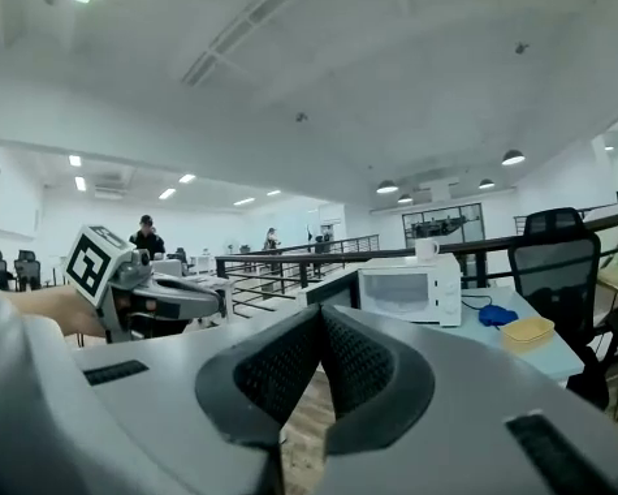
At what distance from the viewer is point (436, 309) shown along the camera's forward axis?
715 mm

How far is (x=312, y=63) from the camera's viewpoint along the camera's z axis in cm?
191.3

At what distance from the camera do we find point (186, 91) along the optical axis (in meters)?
2.008

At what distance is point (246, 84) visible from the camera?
7.258 feet

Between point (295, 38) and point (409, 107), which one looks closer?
point (295, 38)

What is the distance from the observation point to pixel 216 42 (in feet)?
4.581

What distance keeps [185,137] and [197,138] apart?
0.167 metres

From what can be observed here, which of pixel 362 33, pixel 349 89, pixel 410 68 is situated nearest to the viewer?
pixel 362 33

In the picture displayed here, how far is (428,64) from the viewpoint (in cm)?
169.0

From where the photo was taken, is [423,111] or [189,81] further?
[423,111]

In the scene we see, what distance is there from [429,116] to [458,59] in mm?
1331

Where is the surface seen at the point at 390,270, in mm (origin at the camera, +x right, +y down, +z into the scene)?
(349, 106, 812)

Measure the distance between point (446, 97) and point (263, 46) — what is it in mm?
3005

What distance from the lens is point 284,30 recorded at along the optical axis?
1.410 m

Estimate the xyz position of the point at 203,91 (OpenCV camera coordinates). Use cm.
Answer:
(-161.9, -218.8, 214.7)

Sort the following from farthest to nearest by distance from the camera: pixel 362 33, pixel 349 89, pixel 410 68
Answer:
pixel 349 89, pixel 410 68, pixel 362 33

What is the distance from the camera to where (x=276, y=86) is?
7.580ft

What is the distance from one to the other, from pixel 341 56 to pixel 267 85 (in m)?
1.169

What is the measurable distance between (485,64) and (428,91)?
1019mm

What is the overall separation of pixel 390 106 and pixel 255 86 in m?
2.306

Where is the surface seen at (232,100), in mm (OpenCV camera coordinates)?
(-1262, -2225, 2450)

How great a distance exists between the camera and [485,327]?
60.4 centimetres

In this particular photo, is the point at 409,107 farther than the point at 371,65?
Yes
